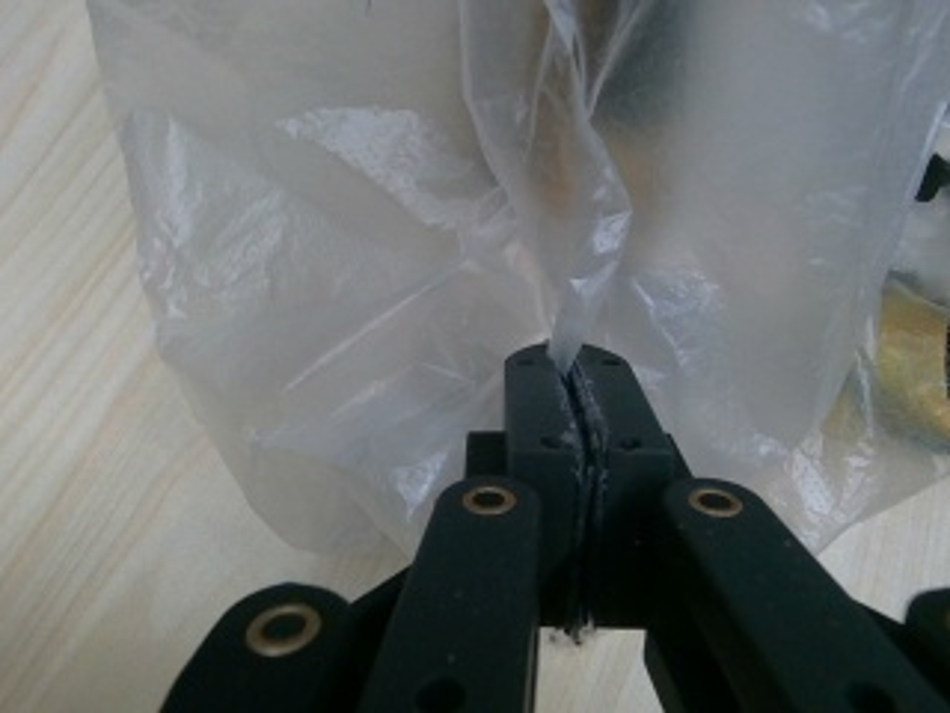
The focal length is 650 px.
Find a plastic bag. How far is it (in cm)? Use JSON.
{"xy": [636, 197], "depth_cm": 13.8}
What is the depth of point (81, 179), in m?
0.185
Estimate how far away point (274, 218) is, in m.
0.177
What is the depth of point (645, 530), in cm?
8.0
